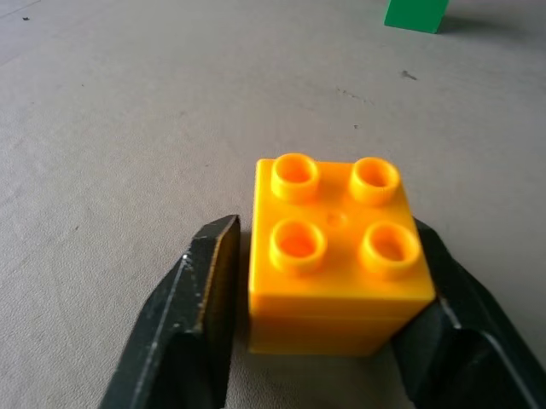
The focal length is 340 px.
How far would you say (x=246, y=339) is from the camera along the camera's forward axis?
8.6cm

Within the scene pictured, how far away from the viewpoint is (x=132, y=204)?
110 millimetres

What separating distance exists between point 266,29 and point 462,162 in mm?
133

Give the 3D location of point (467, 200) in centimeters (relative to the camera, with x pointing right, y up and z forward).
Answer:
(6.6, 0.2, 11.3)

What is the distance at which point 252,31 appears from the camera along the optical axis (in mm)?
192

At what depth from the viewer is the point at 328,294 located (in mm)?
61

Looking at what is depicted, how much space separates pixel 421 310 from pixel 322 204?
29mm

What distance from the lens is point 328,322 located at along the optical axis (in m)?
0.07

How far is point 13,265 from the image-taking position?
95 millimetres

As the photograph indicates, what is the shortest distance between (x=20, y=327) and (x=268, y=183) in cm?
7.3

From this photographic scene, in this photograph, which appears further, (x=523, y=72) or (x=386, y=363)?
(x=523, y=72)

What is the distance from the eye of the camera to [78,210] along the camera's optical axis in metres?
0.11

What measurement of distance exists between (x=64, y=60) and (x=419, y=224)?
7.29 inches

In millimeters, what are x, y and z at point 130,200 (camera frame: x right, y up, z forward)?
(-47, 2, 111)

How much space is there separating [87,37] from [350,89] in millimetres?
149

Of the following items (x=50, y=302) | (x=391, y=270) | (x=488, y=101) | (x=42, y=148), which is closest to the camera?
(x=391, y=270)

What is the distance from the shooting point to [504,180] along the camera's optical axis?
120 mm

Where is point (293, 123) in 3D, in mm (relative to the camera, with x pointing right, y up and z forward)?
(9, 34, 138)

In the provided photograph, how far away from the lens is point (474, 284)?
0.07 metres

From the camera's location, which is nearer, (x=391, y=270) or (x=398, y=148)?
(x=391, y=270)

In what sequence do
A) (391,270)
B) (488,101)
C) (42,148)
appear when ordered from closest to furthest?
(391,270), (42,148), (488,101)

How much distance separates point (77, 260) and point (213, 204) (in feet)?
0.14

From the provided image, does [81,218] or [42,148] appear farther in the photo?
[42,148]
